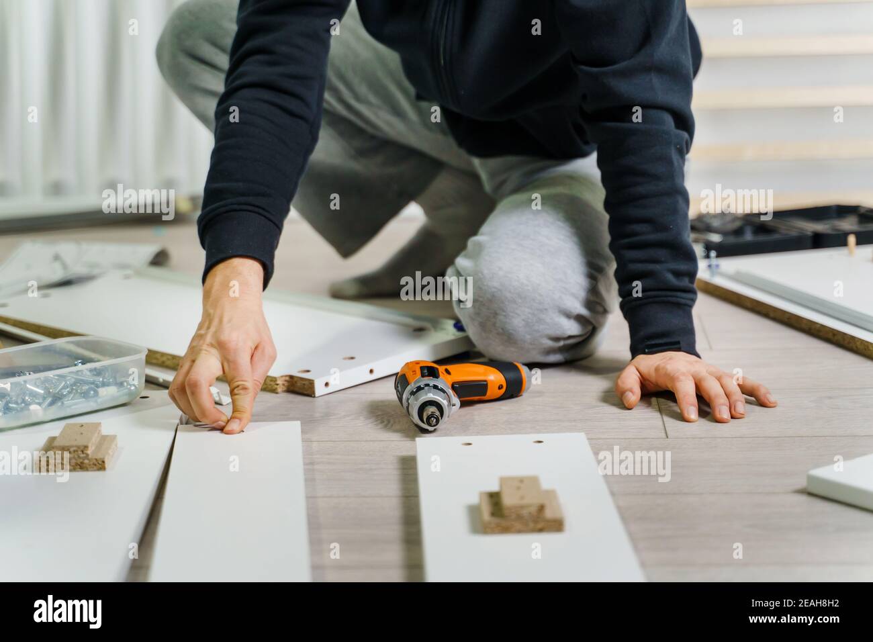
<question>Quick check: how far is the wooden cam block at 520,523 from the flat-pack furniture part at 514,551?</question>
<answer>~4 cm</answer>
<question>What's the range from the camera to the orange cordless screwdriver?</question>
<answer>~172 cm</answer>
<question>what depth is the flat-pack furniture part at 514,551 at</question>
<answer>~133 cm</answer>
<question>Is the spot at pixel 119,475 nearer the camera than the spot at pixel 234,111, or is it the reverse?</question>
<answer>the spot at pixel 119,475</answer>
